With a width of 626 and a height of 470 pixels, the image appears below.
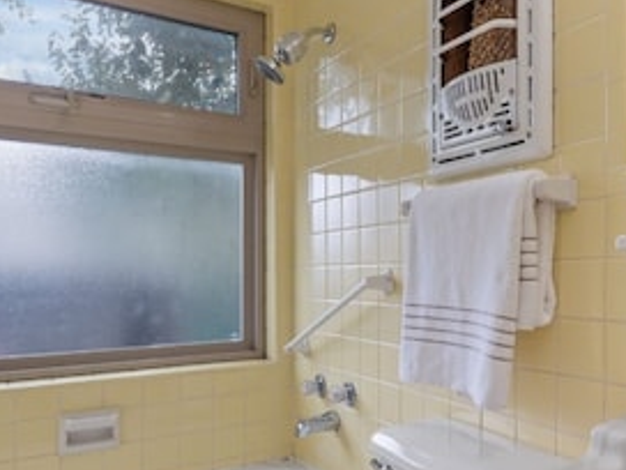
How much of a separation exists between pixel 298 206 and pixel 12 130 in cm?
90

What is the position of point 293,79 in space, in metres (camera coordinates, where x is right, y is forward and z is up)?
(-0.04, 2.30, 0.58)

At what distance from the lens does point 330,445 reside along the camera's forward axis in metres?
1.89

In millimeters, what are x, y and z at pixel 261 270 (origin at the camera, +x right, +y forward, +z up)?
(-172, 2309, -150)

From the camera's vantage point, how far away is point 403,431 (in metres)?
1.23

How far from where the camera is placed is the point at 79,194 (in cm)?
211

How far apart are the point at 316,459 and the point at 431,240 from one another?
3.65 ft

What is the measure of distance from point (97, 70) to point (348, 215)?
0.99 metres

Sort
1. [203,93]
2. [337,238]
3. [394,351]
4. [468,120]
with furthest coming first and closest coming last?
[203,93]
[337,238]
[394,351]
[468,120]

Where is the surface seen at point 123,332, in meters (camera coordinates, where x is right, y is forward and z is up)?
(-0.62, 2.12, -0.35)

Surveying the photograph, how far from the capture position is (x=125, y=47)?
7.27 ft

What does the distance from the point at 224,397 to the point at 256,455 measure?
0.25 m

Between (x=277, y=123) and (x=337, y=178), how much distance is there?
47 cm

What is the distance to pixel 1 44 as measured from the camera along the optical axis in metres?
2.06

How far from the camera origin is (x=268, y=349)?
7.37ft

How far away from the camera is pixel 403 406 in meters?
1.49

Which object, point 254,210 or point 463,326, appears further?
point 254,210

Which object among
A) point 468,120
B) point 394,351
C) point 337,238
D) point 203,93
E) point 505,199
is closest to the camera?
point 505,199

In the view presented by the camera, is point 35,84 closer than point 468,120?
No

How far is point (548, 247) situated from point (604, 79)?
1.07 ft

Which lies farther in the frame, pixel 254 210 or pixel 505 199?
pixel 254 210

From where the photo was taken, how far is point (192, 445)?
2045mm

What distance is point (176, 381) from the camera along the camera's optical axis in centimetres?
206
